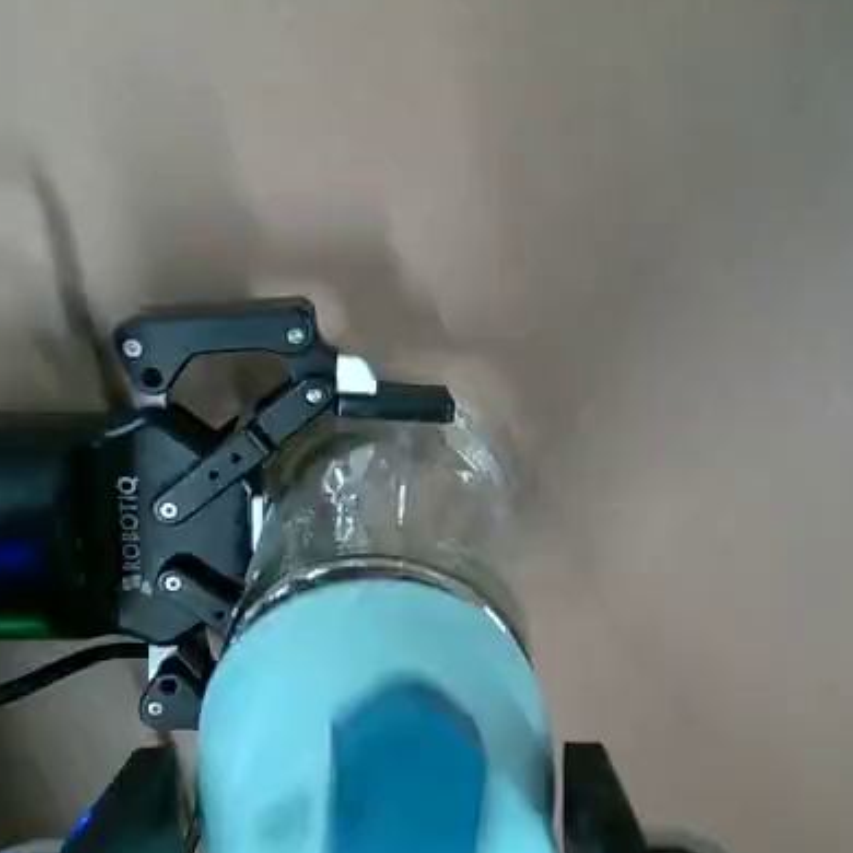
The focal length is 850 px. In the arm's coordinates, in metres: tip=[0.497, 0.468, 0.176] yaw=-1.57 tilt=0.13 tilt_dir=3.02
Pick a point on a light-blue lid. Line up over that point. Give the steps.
Light-blue lid: at (375, 797)
Going straight down, the gripper lands at: (376, 768)
Gap right in the picture ~ 0.004 m
Gap up in the picture ~ 0.022 m (measured in the arm's xy plane; from this camera angle, the point appears below the landing spot)
Picture right, in the arm's axes = (cos(yaw), sin(yaw)) = (cos(-1.57), sin(-1.57)) = (0.001, -1.000)
Picture up, in the arm's axes = (-sin(yaw), cos(yaw)) = (1.000, 0.001)
Move = gap right * picture right + gap up * picture up = 0.004 * (0.001, -1.000) + 0.022 * (1.000, 0.001) = (0.022, -0.004) m
Target = tip + move = (0.497, 0.468) + (0.022, -0.004) = (0.519, 0.464) m
Distance to move = sqrt(0.022**2 + (-0.004)**2) = 0.022 m
Already lined up (within 0.02 m)? 0.022 >= 0.02, so no
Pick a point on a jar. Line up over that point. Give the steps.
Jar: at (388, 501)
Going straight down, the gripper lands at: (376, 768)
Gap right in the picture ~ 0.000 m
Gap up in the picture ~ 0.036 m
Picture right, in the arm's axes = (cos(yaw), sin(yaw)) = (cos(-1.57), sin(-1.57)) = (0.001, -1.000)
Picture up, in the arm's axes = (-sin(yaw), cos(yaw)) = (1.000, 0.001)
Move = gap right * picture right + gap up * picture up = 0.000 * (0.001, -1.000) + 0.036 * (1.000, 0.001) = (0.036, 0.000) m
Target = tip + move = (0.497, 0.468) + (0.036, 0.000) = (0.533, 0.468) m
Distance to move = sqrt(0.036**2 + 0.000**2) = 0.036 m
Already lined up (within 0.02 m)? 0.036 >= 0.02, so no
